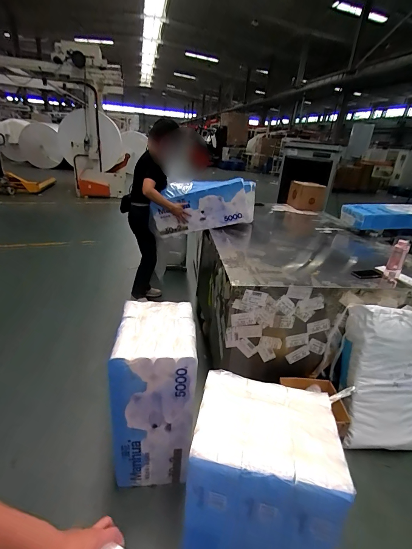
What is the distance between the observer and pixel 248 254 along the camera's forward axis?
1.922 m

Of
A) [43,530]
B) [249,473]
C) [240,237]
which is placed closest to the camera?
[43,530]

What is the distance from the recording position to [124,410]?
113.5 cm

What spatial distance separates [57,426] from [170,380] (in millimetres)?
1563

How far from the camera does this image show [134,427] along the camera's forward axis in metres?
1.166

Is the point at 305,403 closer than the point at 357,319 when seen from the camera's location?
Yes

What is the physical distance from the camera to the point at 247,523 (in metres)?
0.784

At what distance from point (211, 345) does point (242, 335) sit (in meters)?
0.639

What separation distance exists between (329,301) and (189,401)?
93.4 centimetres

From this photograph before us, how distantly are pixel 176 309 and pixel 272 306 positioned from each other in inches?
21.08

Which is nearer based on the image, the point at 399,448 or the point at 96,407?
the point at 399,448

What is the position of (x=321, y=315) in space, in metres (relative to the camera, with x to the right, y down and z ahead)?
(0.640, 0.226, 1.631)

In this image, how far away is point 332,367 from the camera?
5.635 feet

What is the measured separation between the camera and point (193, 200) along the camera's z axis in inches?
92.69

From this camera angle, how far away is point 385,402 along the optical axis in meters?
1.600

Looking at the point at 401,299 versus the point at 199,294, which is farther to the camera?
the point at 199,294

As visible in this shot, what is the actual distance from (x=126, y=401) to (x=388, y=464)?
4.891 feet

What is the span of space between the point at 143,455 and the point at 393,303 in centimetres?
154.3

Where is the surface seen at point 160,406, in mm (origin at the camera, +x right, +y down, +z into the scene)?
(-180, 524, 1160)

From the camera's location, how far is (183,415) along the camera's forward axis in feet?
3.892

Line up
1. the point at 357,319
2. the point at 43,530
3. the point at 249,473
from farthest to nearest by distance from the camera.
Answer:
the point at 357,319, the point at 249,473, the point at 43,530

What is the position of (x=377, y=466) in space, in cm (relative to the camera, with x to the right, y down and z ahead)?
(93.4, 104.3, 159.4)

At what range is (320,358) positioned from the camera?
1752mm
